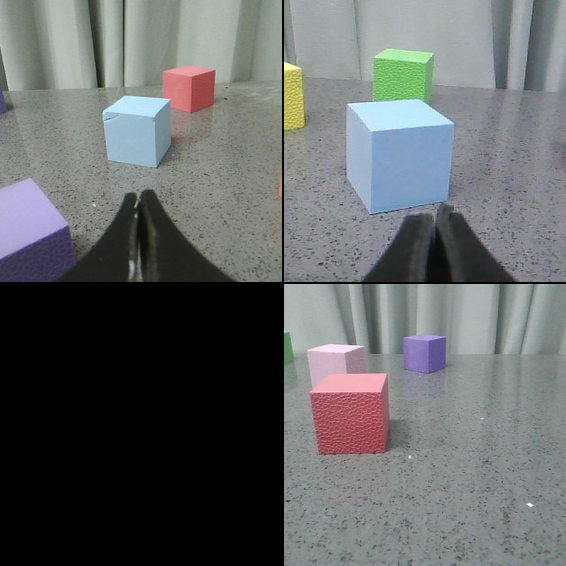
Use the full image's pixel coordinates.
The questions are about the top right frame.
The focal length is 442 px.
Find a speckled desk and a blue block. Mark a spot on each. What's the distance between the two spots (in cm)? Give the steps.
Speckled desk: at (524, 233), depth: about 29.3 cm
Blue block: at (400, 154), depth: about 29.3 cm
Difference in the image plane: about 9.7 cm
Depth difference = 29.3 - 29.3 = 0.0 cm
Straight-line distance = sqrt(difference in the image plane^2 + depth difference^2) = sqrt(9.7^2 + 0.0^2) = 9.7 cm
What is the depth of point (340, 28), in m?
0.620
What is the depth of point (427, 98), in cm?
53.9
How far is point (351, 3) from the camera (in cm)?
61.3
